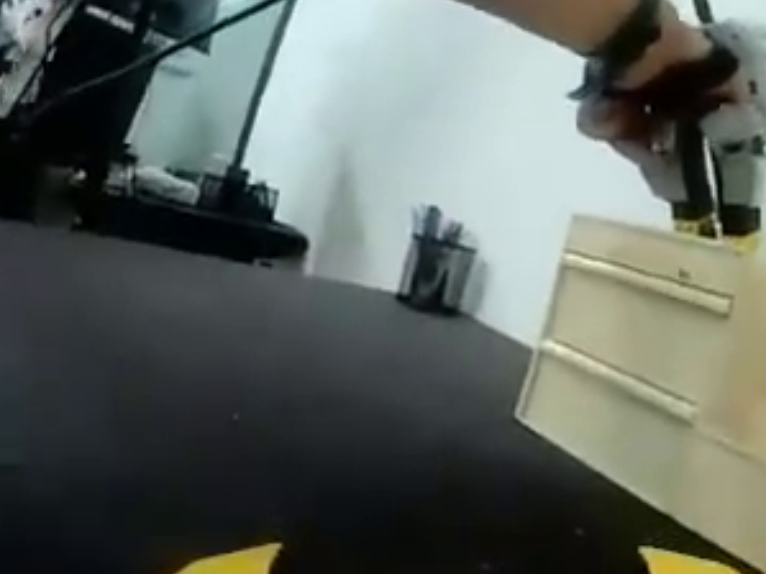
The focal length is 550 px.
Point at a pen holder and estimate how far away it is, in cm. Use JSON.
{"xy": [436, 270], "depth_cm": 74.4}
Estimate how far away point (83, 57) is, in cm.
81.1
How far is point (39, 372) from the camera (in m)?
0.205
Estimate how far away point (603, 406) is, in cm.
31.8
